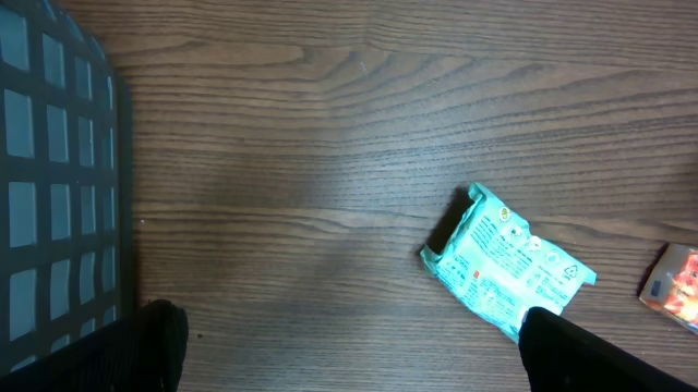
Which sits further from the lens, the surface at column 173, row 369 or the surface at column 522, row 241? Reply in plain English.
The surface at column 522, row 241 is further.

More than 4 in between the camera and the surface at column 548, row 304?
Yes

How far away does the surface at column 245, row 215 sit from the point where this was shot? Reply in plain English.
Roughly 10.4 in from the viewpoint.

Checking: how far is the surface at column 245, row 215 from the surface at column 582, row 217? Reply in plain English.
roughly 10.3 in

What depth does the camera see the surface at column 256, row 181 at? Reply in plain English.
About 10.4 in.

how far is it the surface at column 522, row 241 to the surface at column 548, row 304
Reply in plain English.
Roughly 2.0 in.

